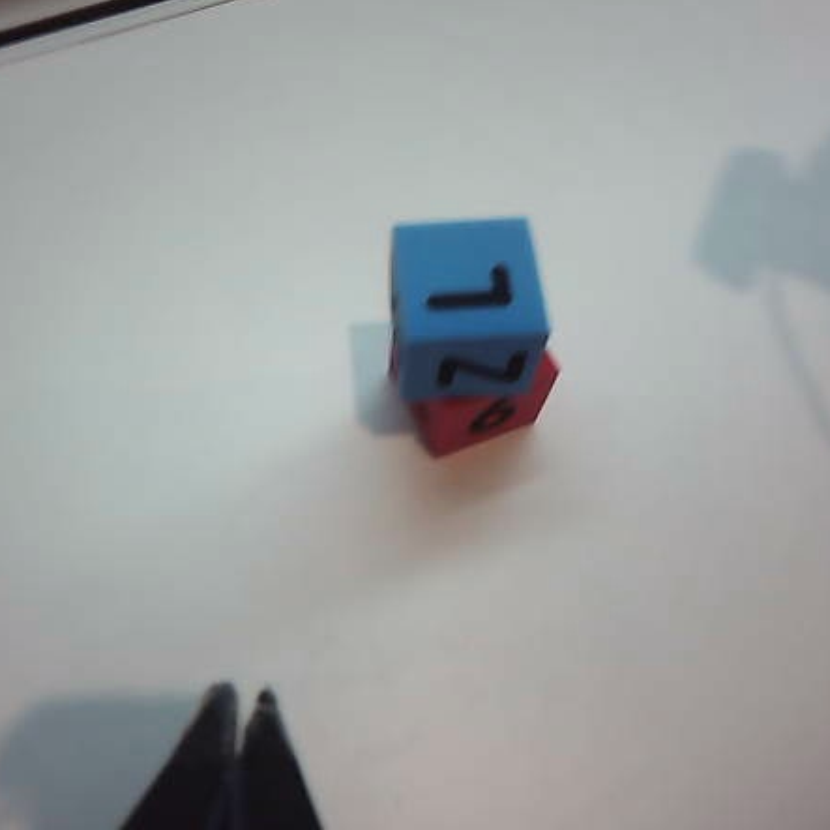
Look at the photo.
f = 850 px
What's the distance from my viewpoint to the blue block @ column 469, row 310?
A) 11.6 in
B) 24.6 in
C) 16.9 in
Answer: A) 11.6 in
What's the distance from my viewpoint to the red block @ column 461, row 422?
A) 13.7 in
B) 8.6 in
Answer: A) 13.7 in
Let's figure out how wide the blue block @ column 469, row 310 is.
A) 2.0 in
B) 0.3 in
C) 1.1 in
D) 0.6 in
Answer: A) 2.0 in
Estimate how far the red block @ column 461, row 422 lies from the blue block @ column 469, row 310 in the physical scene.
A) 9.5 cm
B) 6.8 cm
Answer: B) 6.8 cm
